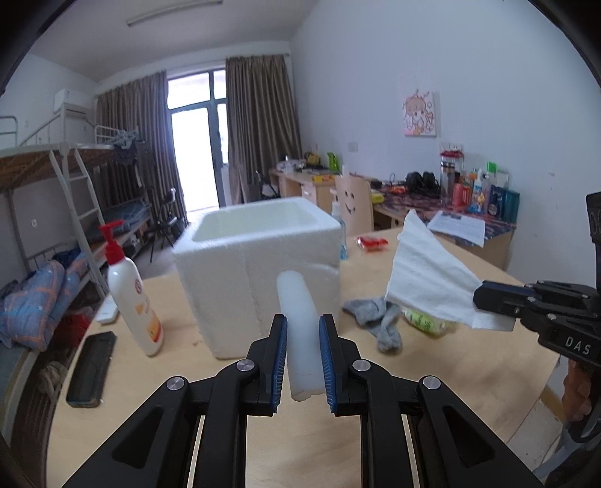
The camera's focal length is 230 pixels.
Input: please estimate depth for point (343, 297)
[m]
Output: 0.40 meters from the camera.
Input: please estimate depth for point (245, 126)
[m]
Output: 3.05 meters from the camera.
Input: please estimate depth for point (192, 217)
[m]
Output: 3.51 meters from the camera.
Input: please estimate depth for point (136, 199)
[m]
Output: 2.81 meters from the camera.
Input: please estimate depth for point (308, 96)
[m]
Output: 2.62 meters from the camera.
